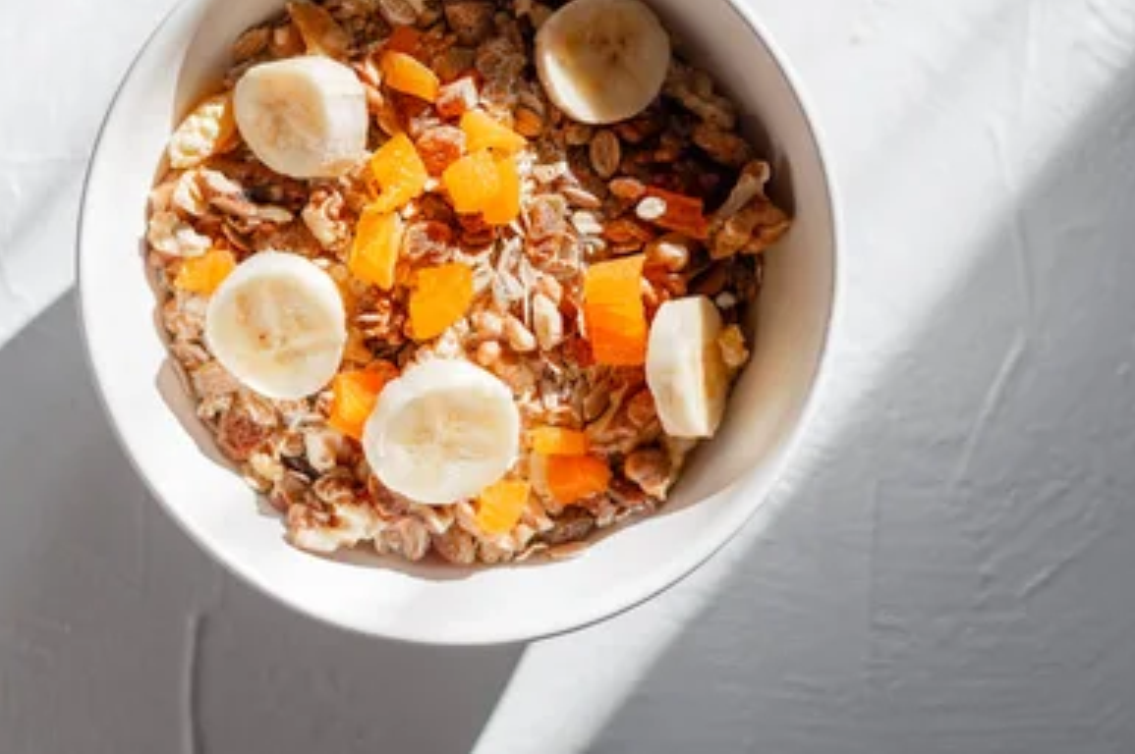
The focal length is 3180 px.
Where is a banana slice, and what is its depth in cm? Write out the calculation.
Location: (443, 431)
Edge pixels: (367, 455), (517, 410)
Apparent span = √((517 − 367)² + (455 − 410)²) = 157 px
True span ≈ 3.0 cm
Distance from the camera = focal length × true span ÷ apparent span = 3180 × 3.0 ÷ 157 = 60.8 cm
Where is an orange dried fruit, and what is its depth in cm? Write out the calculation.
Location: (614, 310)
Edge pixels: (611, 260), (617, 363)
Apparent span = √((617 − 611)² + (363 − 260)²) = 103 px
True span ≈ 2.0 cm
Distance from the camera = focal length × true span ÷ apparent span = 3180 × 2.0 ÷ 103 = 61.7 cm
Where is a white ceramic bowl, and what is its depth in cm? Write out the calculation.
Location: (372, 575)
Edge pixels: (89, 181), (815, 381)
Apparent span = √((815 − 89)² + (381 − 181)²) = 753 px
True span ≈ 14.5 cm
Distance from the camera = focal length × true span ÷ apparent span = 3180 × 14.5 ÷ 753 = 61.2 cm
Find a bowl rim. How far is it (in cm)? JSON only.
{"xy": [759, 475], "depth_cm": 60.4}
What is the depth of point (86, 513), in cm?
67.1
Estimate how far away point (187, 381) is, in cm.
62.3
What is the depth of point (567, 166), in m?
0.622
